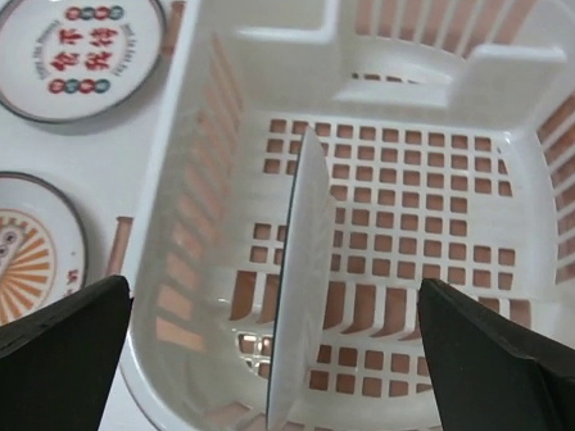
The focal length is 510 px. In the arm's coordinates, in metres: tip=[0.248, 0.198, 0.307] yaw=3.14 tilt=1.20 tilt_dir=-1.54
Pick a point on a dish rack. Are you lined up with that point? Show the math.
Dish rack: at (483, 94)
Going straight down, the gripper lands at: (297, 333)
Offset right in the picture: about 0.152 m
Offset up in the picture: about 0.218 m
Picture right, in the arm's axes = (cos(yaw), sin(yaw)) = (cos(3.14), sin(3.14)) = (-1.000, 0.002)
Picture up, in the arm's axes = (-sin(yaw), cos(yaw)) = (-0.002, -1.000)
Move = offset right * picture right + offset up * picture up = 0.152 * (-1.000, 0.002) + 0.218 * (-0.002, -1.000) = (-0.152, -0.218) m
New position = tip + move = (0.248, 0.198) + (-0.152, -0.218) = (0.096, -0.020) m
Distance to move = sqrt((-0.152)^2 + (-0.218)^2) = 0.266 m
Lined up (within 0.02 m)? 0.266 >= 0.02, so no
